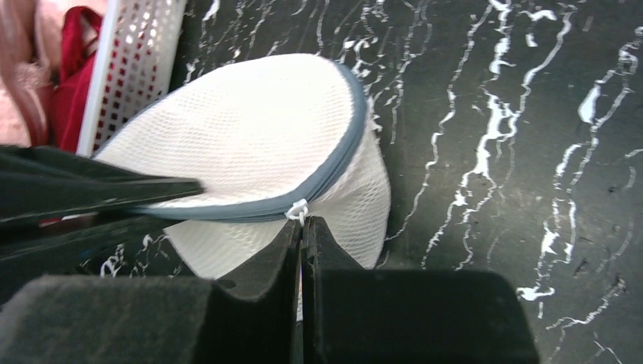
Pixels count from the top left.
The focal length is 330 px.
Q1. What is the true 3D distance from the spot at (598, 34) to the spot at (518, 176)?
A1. approximately 11.4 centimetres

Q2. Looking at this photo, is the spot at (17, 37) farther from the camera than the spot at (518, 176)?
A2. yes

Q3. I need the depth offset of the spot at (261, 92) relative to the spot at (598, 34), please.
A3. approximately -4.4 centimetres

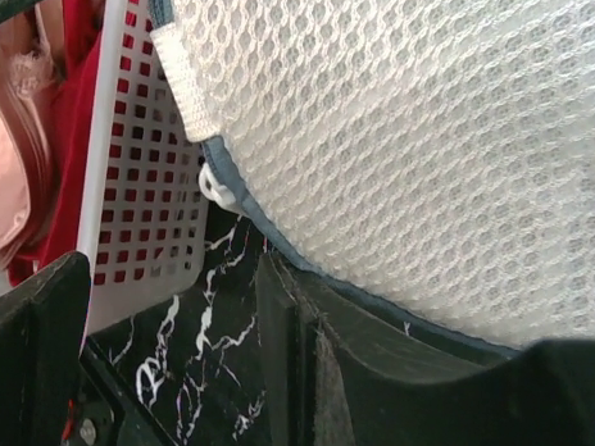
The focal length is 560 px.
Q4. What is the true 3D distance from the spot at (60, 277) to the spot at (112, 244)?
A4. approximately 15.3 centimetres

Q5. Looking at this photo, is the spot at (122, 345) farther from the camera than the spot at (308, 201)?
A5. yes

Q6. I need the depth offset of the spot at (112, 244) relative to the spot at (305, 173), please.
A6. approximately 14.3 centimetres

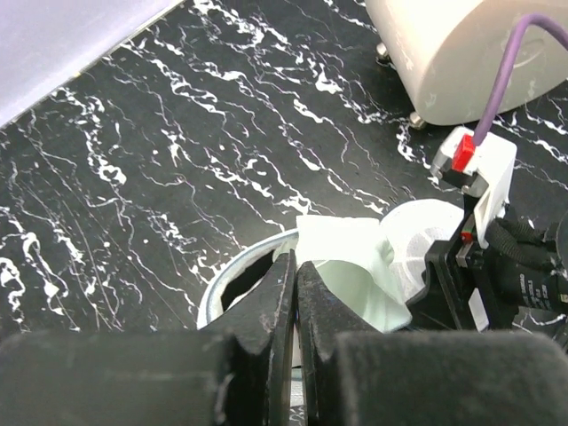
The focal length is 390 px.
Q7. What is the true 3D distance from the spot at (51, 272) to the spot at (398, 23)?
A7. approximately 48.6 centimetres

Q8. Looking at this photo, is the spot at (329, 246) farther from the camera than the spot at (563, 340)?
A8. no

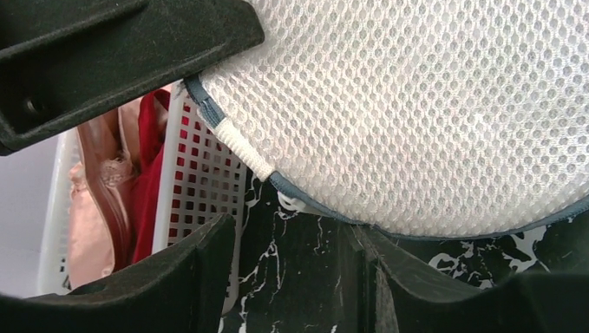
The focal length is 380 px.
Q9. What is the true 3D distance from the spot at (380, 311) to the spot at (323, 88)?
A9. approximately 6.9 centimetres

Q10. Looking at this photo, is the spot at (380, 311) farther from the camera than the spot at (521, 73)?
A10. no

